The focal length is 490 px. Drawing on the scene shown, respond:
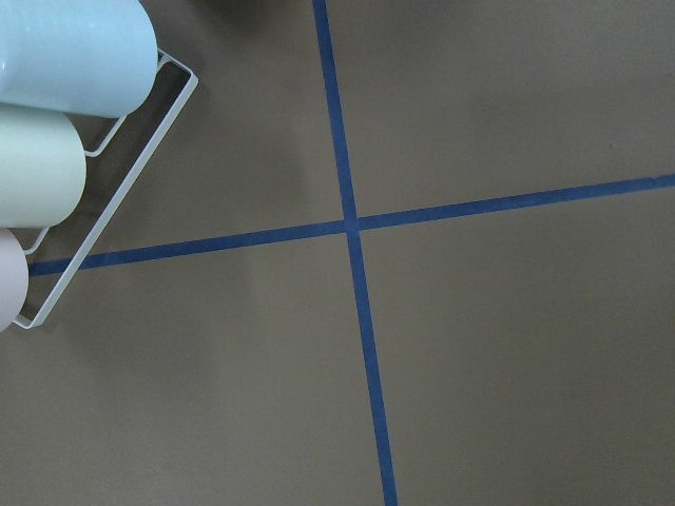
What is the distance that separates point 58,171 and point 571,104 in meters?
0.352

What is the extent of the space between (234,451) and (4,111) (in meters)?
0.271

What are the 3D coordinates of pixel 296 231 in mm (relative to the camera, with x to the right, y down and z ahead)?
(-31, -19, 370)

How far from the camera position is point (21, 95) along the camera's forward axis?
23.3 cm

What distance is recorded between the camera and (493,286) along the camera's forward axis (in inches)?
14.69

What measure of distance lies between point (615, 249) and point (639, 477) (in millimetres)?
178

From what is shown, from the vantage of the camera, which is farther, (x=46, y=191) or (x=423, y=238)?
(x=423, y=238)

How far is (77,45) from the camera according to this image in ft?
0.784

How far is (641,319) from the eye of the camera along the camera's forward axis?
1.231 feet

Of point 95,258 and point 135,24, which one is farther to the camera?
point 95,258

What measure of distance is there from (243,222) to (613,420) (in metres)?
0.321

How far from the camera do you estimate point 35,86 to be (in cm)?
23.3

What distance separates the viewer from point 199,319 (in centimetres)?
37.0

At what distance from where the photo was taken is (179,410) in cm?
37.1

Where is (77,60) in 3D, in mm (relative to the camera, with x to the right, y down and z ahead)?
(-129, -97, 241)

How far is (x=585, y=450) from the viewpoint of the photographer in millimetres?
376

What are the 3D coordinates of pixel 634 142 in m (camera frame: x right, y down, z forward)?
(0.226, -0.086, 0.373)

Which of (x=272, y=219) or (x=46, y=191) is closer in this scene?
(x=46, y=191)

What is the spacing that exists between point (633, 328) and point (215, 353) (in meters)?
0.319

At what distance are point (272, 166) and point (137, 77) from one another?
120mm

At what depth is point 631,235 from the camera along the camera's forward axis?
1.227ft
